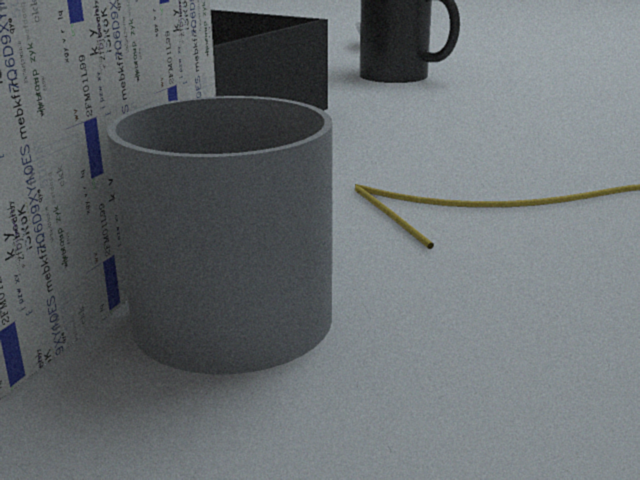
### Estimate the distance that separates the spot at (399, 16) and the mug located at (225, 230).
0.508 meters.

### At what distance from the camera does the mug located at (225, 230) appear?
0.265 meters.

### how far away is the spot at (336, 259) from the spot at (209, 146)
0.089 meters.

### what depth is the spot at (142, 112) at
0.311 meters.

